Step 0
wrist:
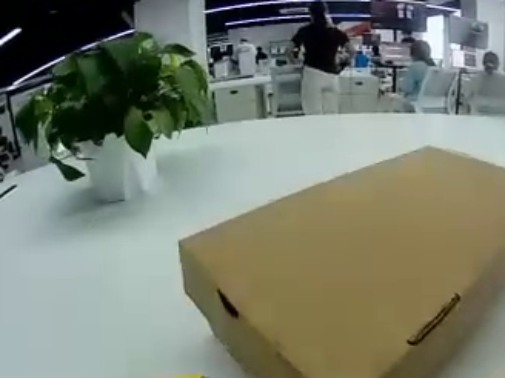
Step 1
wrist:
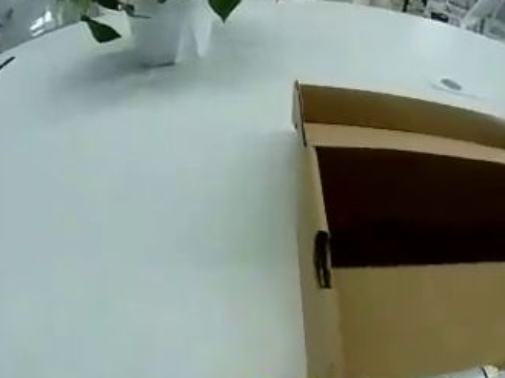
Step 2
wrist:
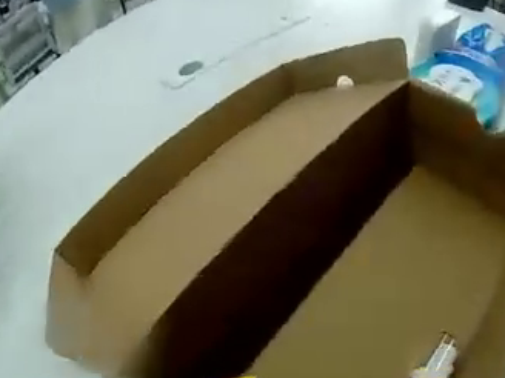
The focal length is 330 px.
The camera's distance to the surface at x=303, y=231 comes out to 0.214 m.
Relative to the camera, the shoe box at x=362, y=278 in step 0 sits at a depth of 0.149 m.
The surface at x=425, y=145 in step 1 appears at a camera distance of 0.284 m.
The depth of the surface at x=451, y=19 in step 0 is 2.684 m.
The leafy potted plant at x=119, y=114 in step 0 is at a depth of 0.484 m.
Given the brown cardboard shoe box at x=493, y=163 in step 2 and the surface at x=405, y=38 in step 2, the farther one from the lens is the surface at x=405, y=38 in step 2.
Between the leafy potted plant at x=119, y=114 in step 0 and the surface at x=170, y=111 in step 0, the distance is 0.092 m.
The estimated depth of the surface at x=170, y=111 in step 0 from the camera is 0.538 m.
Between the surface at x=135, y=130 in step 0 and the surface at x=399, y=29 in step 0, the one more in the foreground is the surface at x=135, y=130 in step 0.
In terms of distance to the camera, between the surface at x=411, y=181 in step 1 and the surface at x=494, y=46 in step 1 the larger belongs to the surface at x=494, y=46 in step 1.
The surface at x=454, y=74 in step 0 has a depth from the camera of 2.249 m.
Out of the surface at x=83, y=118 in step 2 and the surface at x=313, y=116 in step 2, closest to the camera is the surface at x=313, y=116 in step 2.
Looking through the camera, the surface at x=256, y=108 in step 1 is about 0.388 m away.
